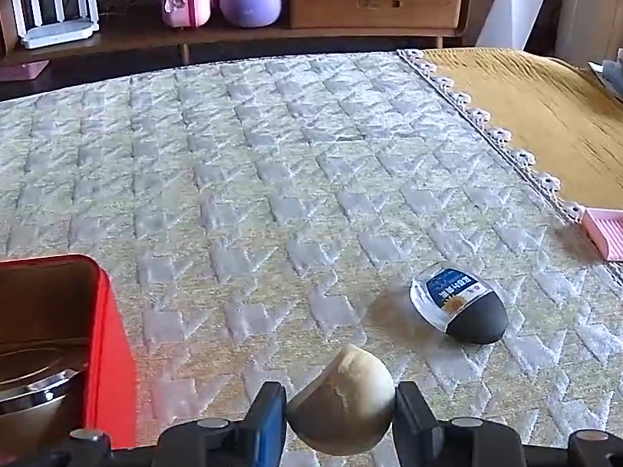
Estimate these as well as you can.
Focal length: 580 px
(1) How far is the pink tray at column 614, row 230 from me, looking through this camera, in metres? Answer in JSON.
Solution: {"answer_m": 0.352}
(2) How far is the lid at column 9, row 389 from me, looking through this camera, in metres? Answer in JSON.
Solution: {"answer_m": 0.175}
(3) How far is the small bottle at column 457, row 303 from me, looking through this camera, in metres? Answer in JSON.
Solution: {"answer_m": 0.281}
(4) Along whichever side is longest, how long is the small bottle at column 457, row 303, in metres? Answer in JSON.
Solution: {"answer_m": 0.053}
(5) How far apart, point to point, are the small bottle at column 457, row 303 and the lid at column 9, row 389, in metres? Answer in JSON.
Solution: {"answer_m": 0.206}
